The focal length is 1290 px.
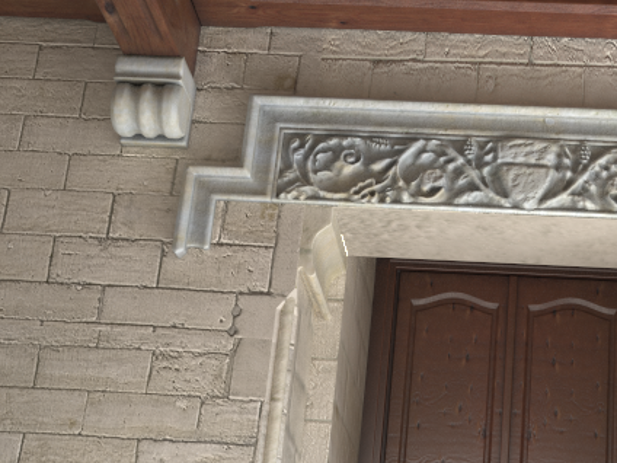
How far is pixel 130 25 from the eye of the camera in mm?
3932

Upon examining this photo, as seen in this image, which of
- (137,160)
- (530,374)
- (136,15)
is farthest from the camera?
(530,374)

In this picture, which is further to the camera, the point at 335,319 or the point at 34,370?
the point at 335,319

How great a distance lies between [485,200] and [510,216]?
9 centimetres

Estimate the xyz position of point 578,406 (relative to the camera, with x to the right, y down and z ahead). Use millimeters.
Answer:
(1030, 670, 4834)

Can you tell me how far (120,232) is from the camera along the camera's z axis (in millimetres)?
4050

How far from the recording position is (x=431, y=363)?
4.99 metres

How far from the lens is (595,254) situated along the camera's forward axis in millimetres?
4099

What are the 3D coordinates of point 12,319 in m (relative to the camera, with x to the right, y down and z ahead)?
(-0.88, 0.27, 3.98)

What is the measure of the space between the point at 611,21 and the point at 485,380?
1.58 metres

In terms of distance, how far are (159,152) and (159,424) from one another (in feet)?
2.90

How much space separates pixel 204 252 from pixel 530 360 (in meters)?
1.57

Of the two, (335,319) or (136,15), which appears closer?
(136,15)

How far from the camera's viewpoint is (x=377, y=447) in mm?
4855

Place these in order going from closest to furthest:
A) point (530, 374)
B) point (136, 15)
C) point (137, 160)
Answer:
point (136, 15), point (137, 160), point (530, 374)

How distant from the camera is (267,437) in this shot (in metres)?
3.73

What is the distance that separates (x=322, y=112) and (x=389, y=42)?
0.33m

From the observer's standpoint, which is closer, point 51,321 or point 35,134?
point 51,321

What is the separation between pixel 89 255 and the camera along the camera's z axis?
4.03 m

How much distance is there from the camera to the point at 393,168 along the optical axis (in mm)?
3977

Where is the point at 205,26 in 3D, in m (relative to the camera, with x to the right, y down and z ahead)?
(-0.33, -0.66, 4.31)

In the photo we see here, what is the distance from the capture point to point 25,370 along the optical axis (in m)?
3.91

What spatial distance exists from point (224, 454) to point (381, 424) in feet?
4.20
